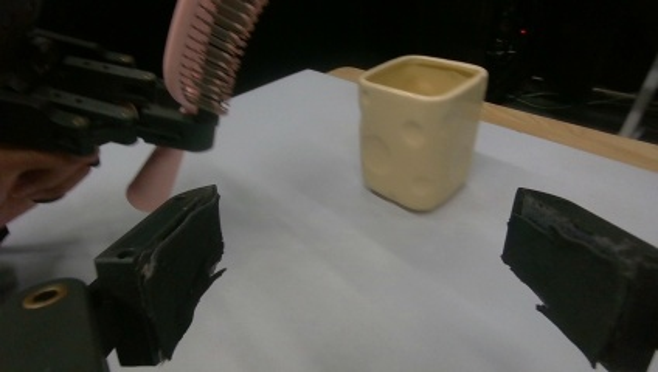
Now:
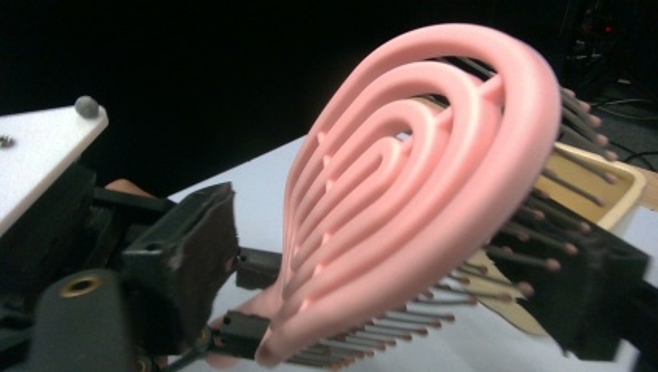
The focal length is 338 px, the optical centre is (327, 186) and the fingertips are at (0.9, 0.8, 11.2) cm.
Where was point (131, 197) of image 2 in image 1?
[64, 36]
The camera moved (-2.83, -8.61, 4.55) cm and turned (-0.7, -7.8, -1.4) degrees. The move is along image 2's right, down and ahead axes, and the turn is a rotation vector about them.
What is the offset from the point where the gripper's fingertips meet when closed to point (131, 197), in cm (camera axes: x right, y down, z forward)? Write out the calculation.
In image 1: (64, 36)
Lens distortion: small
Corrected for the turn = (64, 36) rotated by (0.7, 7.8, 1.4) degrees = (133, 39)
Parallax in y = 39 − 197 = -158 px
Pixels from centre = 39 − 186 = -147 px
Depth = (focal length × move down − pixels from centre × move ahead) ÷ parallax = (338 × (-8.61) − (-147) × 4.55) ÷ (-158) = (-2910.18 − (-668.85)) ÷ (-158) = -2241.33 ÷ (-158) = 14.2 cm
Right of the camera = (x − centre x) × depth ÷ focal length = (131 − 327) × 14.2 ÷ 338 = -8.2 cm
Down from the camera = (y − centre y) × depth ÷ focal length = (197 − 186) × 14.2 ÷ 338 = 0.5 cm
Offset = (right, down, depth) − fingertips = (-8.2, 0.5, 14.2) − (0.9, 0.8, 11.2) = (-9.1, -0.3, 3.0) cm
If I closed now, would that point be between the fingertips? no
